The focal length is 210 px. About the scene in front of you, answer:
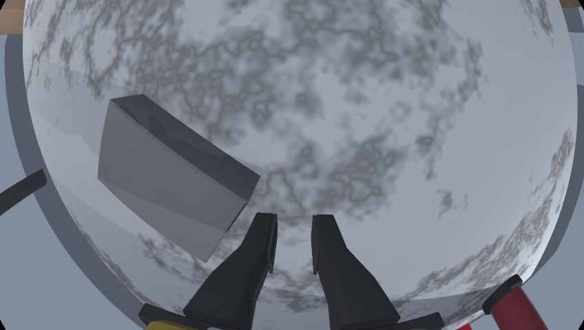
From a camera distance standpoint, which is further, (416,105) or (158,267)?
(158,267)

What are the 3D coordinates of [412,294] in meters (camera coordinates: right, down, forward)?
(0.120, 0.130, 0.152)

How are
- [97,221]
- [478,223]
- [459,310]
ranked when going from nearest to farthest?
1. [478,223]
2. [97,221]
3. [459,310]

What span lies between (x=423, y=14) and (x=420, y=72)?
3.5 centimetres

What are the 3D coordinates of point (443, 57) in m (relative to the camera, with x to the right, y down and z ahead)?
(0.085, -0.060, 0.082)

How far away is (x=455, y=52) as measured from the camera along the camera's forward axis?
7.9cm

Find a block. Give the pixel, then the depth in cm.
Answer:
(171, 175), 8.3 cm

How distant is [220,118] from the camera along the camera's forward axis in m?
0.102

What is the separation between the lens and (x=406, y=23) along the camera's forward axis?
0.078m

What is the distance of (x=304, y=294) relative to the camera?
0.496ft

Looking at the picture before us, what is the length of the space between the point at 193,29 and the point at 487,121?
0.616 ft

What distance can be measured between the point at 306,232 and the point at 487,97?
0.501ft

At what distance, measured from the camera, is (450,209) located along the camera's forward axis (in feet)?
0.378

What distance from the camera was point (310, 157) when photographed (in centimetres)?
10.7

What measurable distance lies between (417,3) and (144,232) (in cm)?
25.2

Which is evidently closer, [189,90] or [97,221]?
[189,90]

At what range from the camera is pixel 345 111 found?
9.8cm

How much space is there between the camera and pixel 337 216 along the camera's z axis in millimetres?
120
